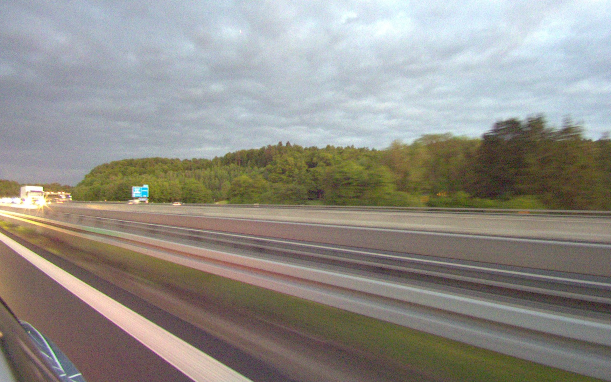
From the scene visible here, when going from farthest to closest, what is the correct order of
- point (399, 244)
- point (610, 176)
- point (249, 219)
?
point (610, 176) → point (249, 219) → point (399, 244)

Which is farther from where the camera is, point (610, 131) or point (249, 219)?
point (610, 131)

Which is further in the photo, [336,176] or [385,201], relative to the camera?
[336,176]

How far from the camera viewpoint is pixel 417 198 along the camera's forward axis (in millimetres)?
66141

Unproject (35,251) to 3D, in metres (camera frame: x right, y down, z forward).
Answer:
(-7.33, 1.65, 8.77)

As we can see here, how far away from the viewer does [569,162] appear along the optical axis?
57.9m

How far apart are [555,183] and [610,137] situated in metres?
17.5

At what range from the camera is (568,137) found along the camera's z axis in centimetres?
5903

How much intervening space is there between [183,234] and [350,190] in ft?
181

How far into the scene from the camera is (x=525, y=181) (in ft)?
204

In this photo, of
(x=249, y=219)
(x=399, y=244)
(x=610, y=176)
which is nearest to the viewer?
(x=399, y=244)

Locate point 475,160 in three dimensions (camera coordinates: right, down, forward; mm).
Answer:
(41745, -6711, 75941)

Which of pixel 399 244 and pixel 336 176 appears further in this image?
pixel 336 176

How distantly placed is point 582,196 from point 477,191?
21523 millimetres

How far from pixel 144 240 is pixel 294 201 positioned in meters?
60.5

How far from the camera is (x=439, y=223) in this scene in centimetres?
1755

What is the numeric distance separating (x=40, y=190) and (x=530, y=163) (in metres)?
96.9

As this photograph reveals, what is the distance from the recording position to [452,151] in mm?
74286

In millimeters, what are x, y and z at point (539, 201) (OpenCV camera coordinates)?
(45356, 2111, 60193)

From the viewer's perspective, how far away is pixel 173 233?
1057cm

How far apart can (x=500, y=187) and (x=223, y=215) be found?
61726mm

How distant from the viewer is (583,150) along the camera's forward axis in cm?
6009

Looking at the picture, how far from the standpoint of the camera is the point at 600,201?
54259 millimetres
